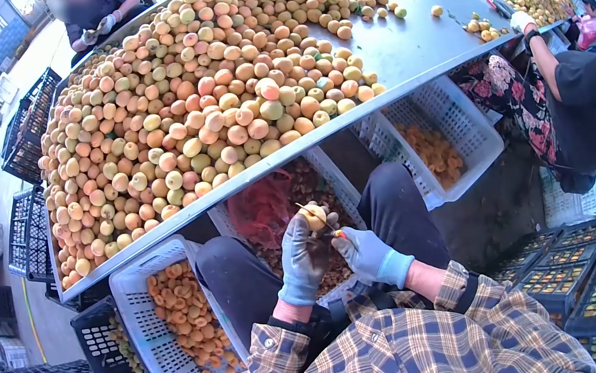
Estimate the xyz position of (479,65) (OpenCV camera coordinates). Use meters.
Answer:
(0.605, -0.397, 0.592)

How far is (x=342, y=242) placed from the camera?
0.372 meters

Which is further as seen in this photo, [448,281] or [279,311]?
[279,311]

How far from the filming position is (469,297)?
11.34 inches

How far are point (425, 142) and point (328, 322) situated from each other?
79.9cm

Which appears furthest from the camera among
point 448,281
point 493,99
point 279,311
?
point 493,99

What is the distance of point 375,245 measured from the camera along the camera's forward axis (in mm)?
367

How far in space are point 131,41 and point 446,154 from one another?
1.143m

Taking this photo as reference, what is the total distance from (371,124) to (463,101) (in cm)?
36.3

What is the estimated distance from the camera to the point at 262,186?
79.2cm

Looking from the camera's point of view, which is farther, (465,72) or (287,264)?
(465,72)

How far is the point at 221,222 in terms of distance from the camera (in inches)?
26.64

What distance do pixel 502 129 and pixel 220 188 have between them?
4.096ft

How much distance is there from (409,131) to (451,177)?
0.825ft

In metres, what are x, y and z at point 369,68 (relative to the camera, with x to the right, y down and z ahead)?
(0.198, -0.323, 0.615)

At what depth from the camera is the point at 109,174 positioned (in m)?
0.491

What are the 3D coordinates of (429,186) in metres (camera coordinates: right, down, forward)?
(0.402, -0.001, 0.686)

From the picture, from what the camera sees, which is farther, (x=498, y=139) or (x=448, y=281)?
(x=498, y=139)

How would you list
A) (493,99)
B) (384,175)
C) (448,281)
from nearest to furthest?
1. (448,281)
2. (384,175)
3. (493,99)

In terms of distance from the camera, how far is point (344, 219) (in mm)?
831

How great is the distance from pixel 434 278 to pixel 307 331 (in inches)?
8.61

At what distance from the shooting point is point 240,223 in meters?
0.720

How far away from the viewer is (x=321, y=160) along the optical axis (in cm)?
68.6
